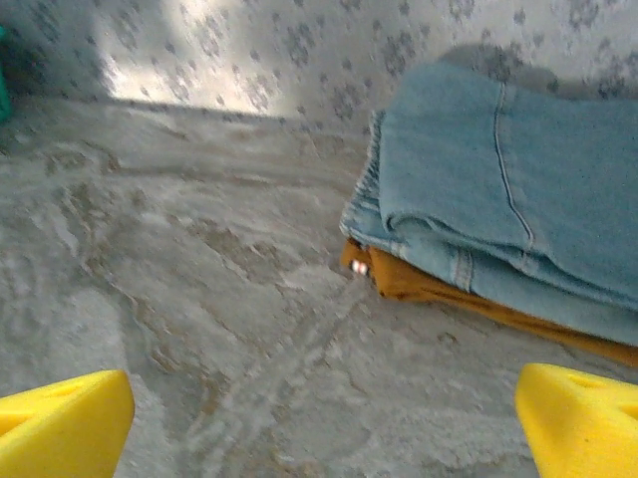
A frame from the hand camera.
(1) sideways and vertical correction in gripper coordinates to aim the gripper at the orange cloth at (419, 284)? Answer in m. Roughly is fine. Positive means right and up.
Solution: 0.07, -0.08
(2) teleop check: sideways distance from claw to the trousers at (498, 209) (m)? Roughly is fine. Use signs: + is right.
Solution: 0.13
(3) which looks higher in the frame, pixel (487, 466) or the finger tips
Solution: the finger tips
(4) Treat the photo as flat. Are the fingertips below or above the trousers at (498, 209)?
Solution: below
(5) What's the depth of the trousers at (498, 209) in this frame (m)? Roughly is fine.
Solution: 0.29
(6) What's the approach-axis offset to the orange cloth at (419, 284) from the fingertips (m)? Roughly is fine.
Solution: 0.18
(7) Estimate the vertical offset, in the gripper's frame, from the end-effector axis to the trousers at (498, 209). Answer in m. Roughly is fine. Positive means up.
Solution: -0.03
